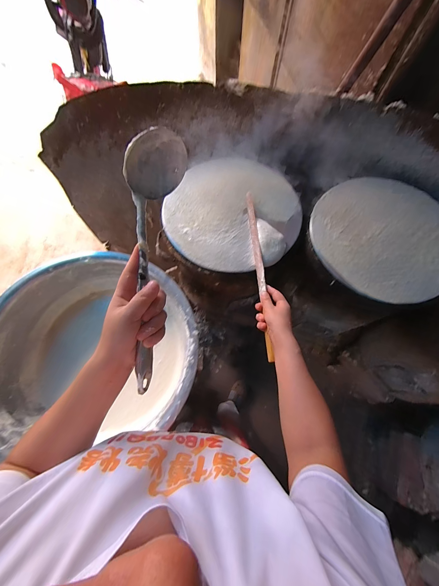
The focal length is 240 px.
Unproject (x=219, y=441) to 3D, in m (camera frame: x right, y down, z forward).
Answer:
(0.000, 0.200, 0.321)

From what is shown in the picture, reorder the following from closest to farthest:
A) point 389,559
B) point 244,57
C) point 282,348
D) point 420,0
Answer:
point 389,559 < point 282,348 < point 420,0 < point 244,57

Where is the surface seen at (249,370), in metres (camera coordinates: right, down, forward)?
(0.166, 0.424, 1.308)

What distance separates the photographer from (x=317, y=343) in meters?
1.365

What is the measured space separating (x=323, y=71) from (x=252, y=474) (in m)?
1.329

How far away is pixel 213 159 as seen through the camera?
647 mm

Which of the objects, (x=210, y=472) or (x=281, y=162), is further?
(x=281, y=162)

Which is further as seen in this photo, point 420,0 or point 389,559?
point 420,0

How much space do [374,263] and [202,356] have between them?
0.992 m

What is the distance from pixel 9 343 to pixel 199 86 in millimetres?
904

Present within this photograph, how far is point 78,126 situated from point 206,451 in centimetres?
86.0

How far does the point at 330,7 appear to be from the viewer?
84.1 centimetres

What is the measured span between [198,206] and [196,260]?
0.159 meters

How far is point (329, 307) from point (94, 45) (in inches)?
83.52

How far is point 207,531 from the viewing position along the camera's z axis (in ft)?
0.689

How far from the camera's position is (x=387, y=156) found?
73.5cm

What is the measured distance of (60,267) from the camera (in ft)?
2.287

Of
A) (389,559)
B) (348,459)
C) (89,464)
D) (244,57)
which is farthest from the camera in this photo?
(244,57)

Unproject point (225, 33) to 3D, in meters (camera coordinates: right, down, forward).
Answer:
(0.039, -1.806, 1.656)

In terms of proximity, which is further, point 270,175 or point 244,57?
point 244,57

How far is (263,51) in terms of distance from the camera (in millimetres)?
1347

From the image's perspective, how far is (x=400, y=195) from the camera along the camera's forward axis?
0.695 m

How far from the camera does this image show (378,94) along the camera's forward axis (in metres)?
0.743
